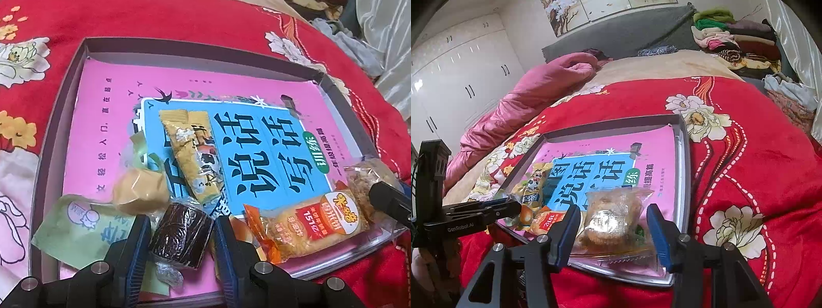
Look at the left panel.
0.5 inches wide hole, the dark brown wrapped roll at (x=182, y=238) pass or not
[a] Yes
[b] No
b
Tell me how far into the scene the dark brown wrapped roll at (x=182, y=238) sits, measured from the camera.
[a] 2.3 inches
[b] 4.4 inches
b
